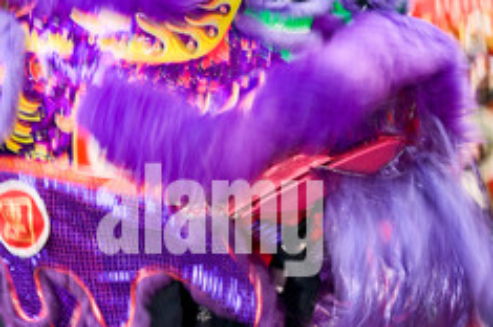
How far does the camera sit from the fur trim at (x=286, y=105)? In centimetres, please. Just the number.
224
Distance of the point at (x=441, y=254) from the lens? In centimetres, please. Just the number.
246
Checking: how far is the fur trim at (x=286, y=105) from the point at (x=139, y=323)? In centimetres, please. Just the number.
55
how far away is the point at (x=363, y=300) from the camera in this shot
In centimetres, please. Just the number.
239
distance the point at (x=441, y=254) and the point at (x=196, y=15)
In centimetres, please. Just the number.
72
For this image, determine the depth of the point at (x=139, y=323). In centimetres, please. Just the number.
240
So how far away from us is the point at (x=196, y=15) in this picture? In centimetres, please. Just the number.
233
